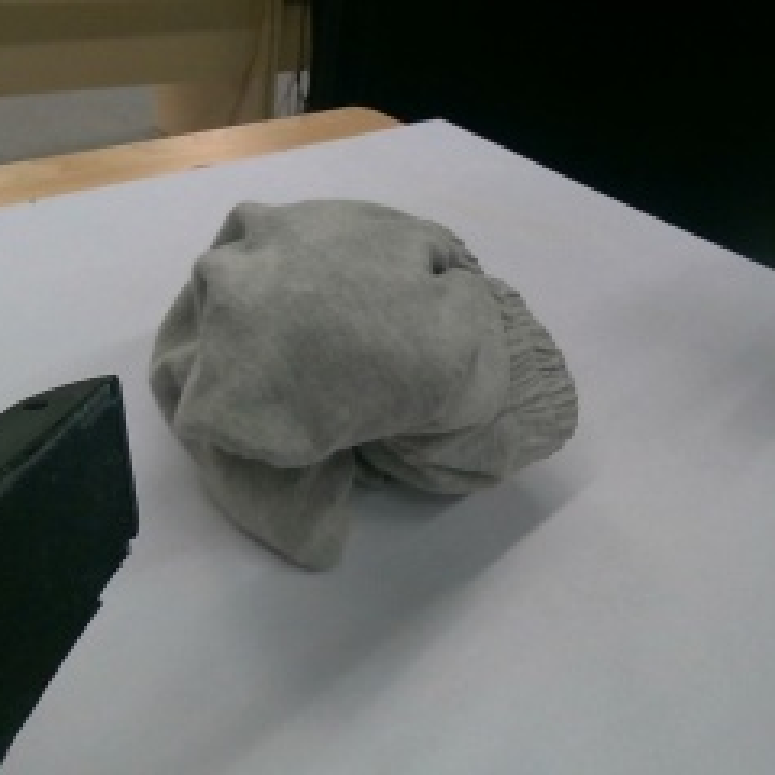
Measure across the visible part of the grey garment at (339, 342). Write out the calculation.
Actual size ≈ 11.3 cm
Edge pixels: (267, 205), (415, 484)
Size in the image = sqrt((415 - 267)^2 + (484 - 205)^2) = 316 px
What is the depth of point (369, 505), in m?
0.28
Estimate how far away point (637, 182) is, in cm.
105.0
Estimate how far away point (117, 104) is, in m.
2.23
